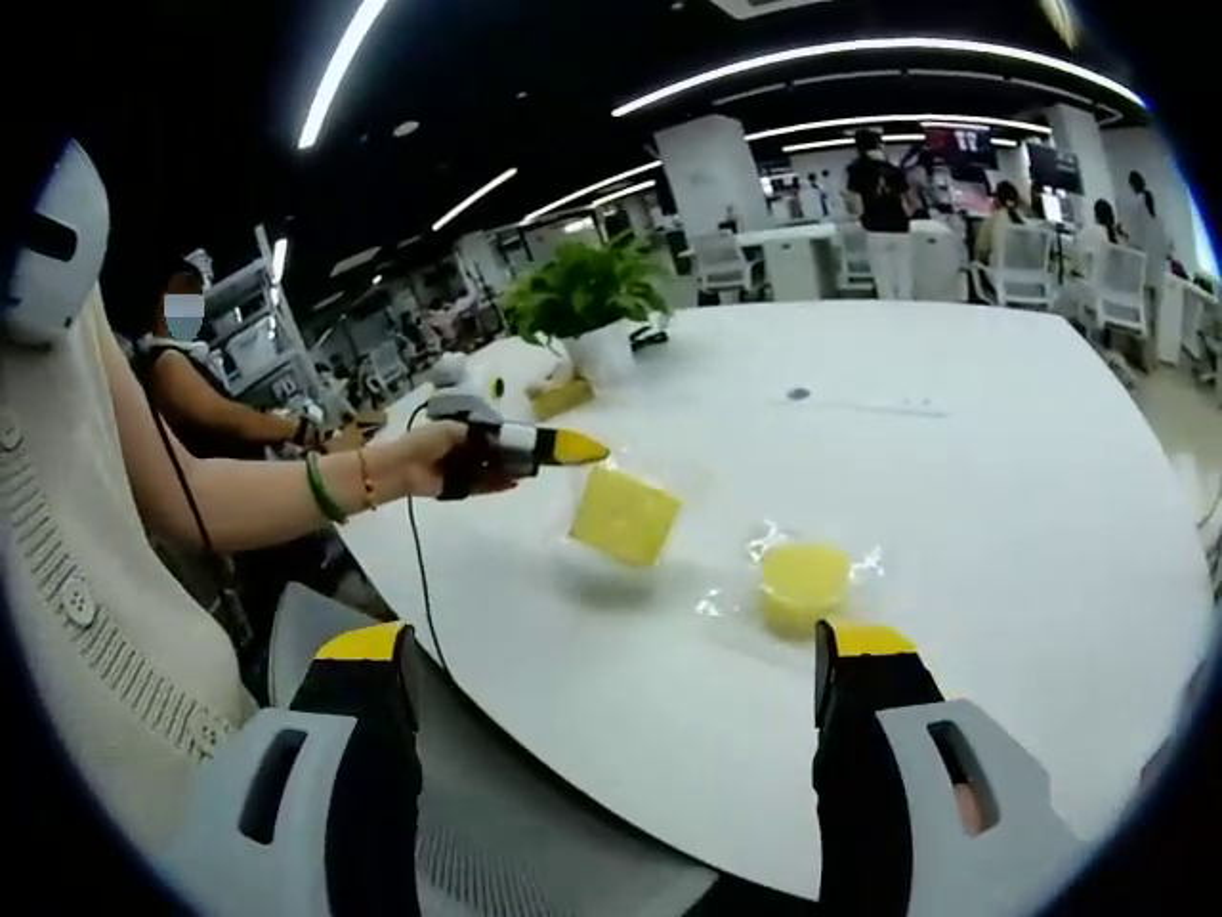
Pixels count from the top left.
[request] Let me know whether the square yellow block at pixel 625,514 exceeds 3.8 centimeters in width. Answer yes or no.
[reply] Yes.
[request] Would a 23 centimeters slot accommodate the white pot at pixel 600,354 widthwise? Answer yes or no.
[reply] Yes.
[request] From where this photo was taken, how far away is the white pot at pixel 600,354?
[reply] 82.9 centimeters.
